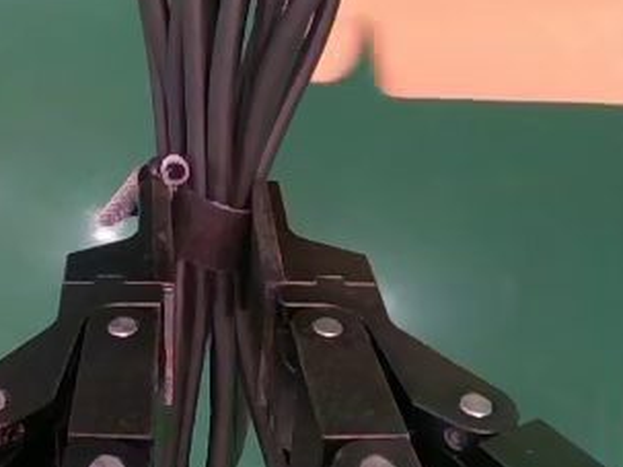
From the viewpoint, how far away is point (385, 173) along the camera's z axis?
466 mm

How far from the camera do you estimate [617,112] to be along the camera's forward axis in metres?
0.402

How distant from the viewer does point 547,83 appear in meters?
0.418

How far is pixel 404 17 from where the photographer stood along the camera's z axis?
45.4 cm

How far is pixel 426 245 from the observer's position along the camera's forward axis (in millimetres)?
458

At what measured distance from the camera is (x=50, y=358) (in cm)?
11.5

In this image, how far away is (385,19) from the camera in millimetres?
459

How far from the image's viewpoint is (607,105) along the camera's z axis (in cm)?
40.4
